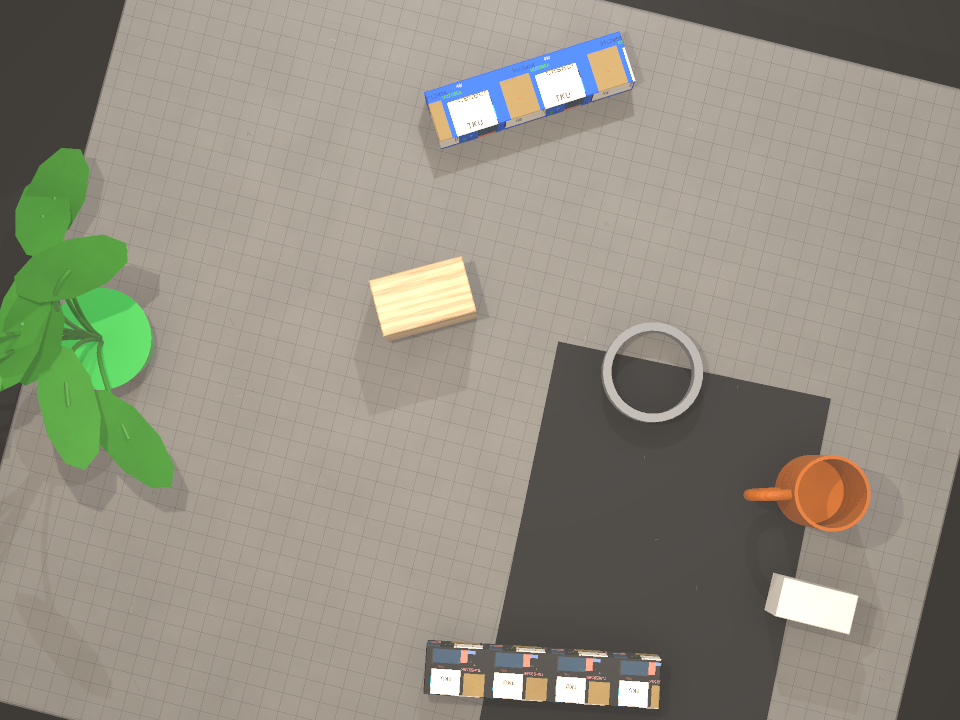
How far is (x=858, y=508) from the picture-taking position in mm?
1447

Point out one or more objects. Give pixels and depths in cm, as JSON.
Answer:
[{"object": "block", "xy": [423, 299], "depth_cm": 146.7}, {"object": "mug", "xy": [820, 492], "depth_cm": 152.1}]

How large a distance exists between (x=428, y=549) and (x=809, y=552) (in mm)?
351

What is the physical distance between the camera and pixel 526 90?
59.40 inches

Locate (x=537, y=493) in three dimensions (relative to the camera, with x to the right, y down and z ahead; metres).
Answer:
(0.053, 0.123, 1.526)

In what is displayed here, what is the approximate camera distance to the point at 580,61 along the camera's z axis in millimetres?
1510

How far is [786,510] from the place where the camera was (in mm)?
1493

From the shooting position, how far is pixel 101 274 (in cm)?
121.5

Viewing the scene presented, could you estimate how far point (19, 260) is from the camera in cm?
221.7

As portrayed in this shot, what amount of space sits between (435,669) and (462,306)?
1.068 feet

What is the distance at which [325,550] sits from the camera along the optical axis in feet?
5.007

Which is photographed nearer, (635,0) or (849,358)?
(849,358)

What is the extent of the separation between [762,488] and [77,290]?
2.103ft

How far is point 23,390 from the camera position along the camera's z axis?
60.44 inches

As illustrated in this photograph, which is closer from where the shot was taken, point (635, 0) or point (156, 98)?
point (156, 98)

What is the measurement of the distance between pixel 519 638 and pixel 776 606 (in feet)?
0.774

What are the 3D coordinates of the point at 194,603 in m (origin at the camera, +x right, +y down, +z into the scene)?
(-0.263, 0.225, 1.524)
